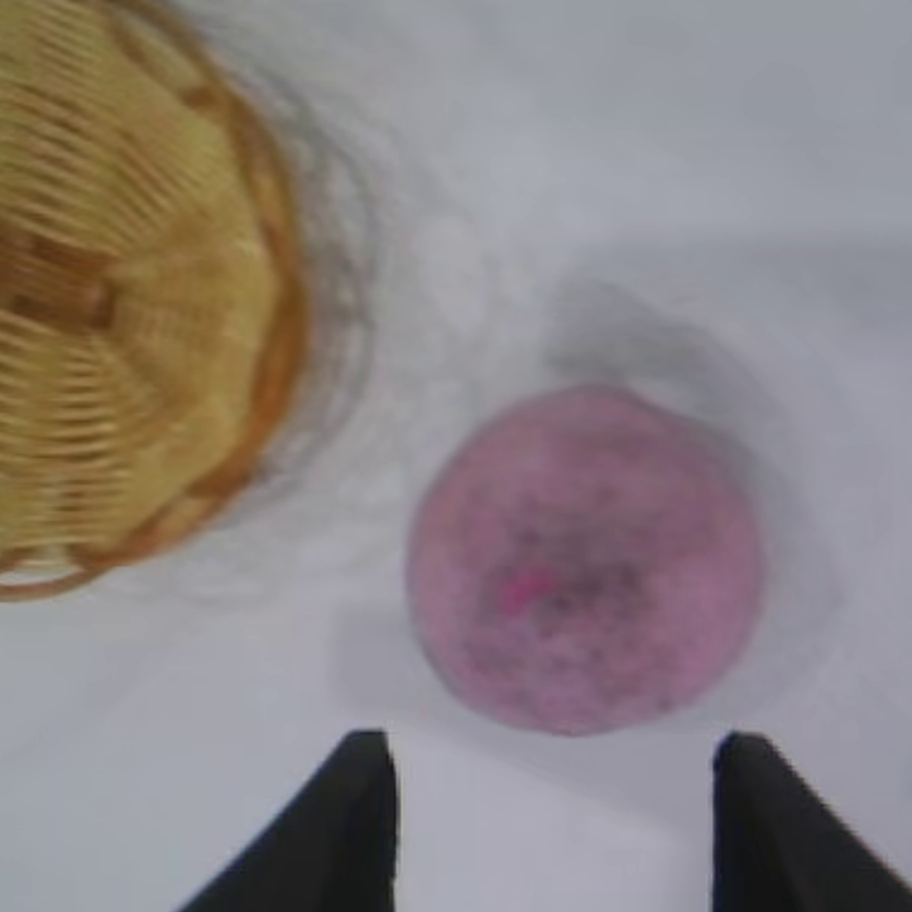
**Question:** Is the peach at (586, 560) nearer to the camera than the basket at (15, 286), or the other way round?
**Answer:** peach

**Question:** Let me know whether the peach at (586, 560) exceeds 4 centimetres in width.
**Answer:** yes

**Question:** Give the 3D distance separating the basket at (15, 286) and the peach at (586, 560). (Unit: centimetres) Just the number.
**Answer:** 13.3

